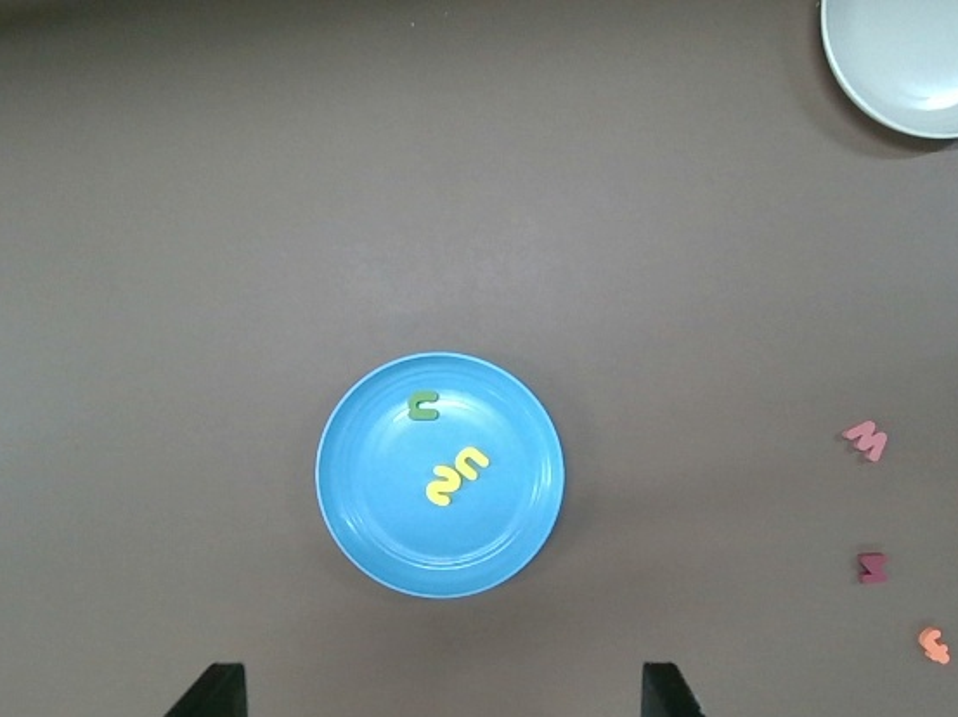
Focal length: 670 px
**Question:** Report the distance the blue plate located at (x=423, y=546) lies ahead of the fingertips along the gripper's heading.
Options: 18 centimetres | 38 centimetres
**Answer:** 38 centimetres

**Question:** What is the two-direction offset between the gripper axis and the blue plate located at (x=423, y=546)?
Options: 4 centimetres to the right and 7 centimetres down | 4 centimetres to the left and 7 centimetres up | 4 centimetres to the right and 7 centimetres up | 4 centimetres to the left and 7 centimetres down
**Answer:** 4 centimetres to the left and 7 centimetres down

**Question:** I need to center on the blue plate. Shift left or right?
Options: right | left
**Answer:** left

